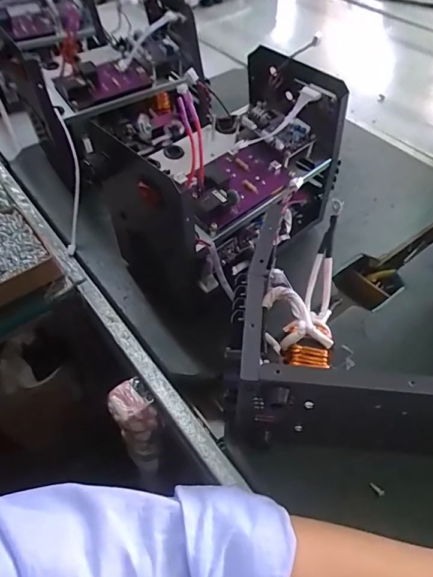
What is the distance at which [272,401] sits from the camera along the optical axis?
331 millimetres

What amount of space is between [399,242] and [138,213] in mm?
403

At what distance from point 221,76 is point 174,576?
0.973m

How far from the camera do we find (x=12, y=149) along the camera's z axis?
78.8 cm

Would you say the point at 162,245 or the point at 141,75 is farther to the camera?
the point at 141,75

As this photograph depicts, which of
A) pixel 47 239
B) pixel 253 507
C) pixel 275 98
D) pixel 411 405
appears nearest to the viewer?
pixel 253 507

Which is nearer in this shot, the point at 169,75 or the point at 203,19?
the point at 169,75

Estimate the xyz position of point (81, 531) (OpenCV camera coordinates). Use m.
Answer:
(-0.086, 0.154, 0.262)

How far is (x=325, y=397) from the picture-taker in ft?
1.133

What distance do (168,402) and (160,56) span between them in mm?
533

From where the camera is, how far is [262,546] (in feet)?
0.906

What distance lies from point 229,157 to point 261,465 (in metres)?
0.349

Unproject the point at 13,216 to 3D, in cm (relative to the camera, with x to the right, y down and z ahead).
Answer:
(-29.7, -10.5, 60.5)

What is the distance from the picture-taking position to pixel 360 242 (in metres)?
0.617

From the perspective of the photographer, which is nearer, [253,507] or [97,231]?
[253,507]

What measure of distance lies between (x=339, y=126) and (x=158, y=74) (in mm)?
323

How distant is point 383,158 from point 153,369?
0.572 meters

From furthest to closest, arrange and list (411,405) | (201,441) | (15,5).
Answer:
(15,5), (201,441), (411,405)

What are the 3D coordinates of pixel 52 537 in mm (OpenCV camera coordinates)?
(-100, 152, 252)

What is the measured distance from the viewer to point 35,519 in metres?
0.255

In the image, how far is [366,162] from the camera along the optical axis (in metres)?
0.734

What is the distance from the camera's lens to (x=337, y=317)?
21.26 inches

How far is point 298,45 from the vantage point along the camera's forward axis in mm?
1547
